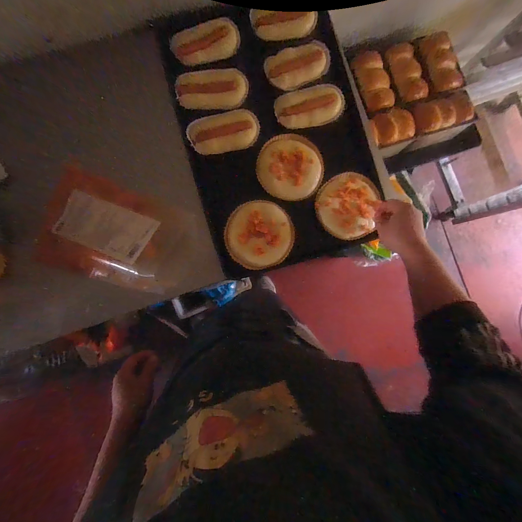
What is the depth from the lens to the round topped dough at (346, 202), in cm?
59.2
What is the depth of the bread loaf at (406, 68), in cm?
84.8
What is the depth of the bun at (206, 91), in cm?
57.9
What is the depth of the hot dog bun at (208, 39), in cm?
59.1
